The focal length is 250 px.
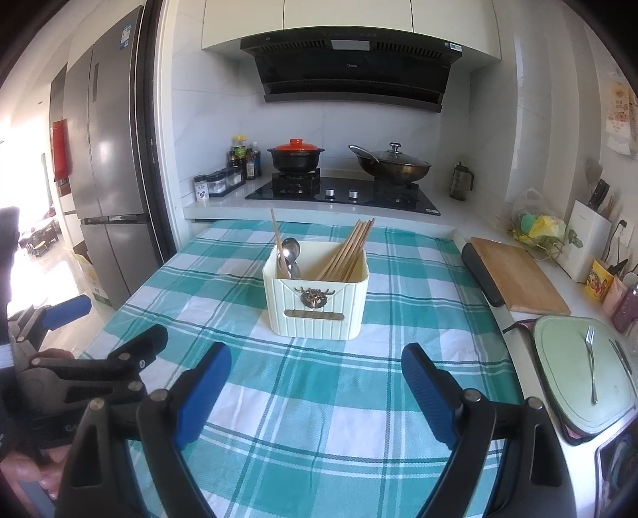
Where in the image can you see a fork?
(591, 367)

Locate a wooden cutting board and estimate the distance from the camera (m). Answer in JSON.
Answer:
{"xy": [514, 275], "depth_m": 0.444}

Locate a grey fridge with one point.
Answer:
[108, 179]

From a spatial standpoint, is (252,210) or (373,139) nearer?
(252,210)

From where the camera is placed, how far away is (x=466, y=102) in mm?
855

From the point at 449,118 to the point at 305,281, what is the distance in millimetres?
1236

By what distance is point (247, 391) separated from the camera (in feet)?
1.073

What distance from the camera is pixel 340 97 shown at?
944mm

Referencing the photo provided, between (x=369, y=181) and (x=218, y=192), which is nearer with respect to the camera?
(x=218, y=192)

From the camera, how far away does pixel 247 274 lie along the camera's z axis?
1.900 feet

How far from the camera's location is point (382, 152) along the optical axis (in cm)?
90.2

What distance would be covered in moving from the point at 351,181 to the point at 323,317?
951 mm

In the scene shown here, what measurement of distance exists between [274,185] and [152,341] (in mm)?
983

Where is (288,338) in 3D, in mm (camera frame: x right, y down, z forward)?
(-47, 109, 421)

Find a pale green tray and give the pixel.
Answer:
[574, 399]

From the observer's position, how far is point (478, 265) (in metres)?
0.526

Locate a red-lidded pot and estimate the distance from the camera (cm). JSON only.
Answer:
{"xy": [295, 155], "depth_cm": 91.6}

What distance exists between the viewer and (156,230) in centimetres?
86.4

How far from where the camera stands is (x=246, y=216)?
33.07 inches

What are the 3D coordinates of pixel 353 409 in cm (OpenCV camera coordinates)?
(5.4, 18.8, 30.8)

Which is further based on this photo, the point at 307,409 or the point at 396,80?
the point at 396,80

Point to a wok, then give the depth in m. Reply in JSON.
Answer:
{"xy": [391, 165], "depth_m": 0.811}

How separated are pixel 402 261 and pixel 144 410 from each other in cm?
65.0
